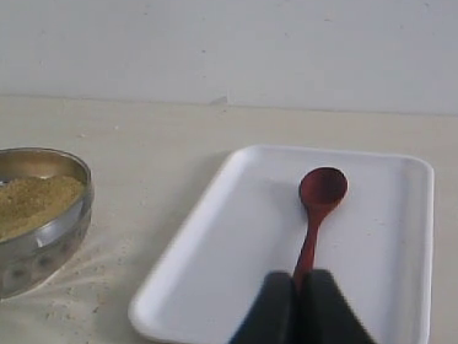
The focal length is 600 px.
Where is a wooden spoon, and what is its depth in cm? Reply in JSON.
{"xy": [324, 184], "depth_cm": 52.8}
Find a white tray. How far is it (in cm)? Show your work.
Location: (243, 234)
Edges: (175, 238), (431, 265)
Span in pixels = √((431 − 175)² + (265 − 238)²) = 257 px
Physical span ≈ 19.7 cm
Distance = focal length × physical span / span in pixels = 600 × 19.7 / 257 = 46.0 cm
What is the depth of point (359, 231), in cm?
49.2
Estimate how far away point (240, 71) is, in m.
0.699
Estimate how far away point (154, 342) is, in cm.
39.3
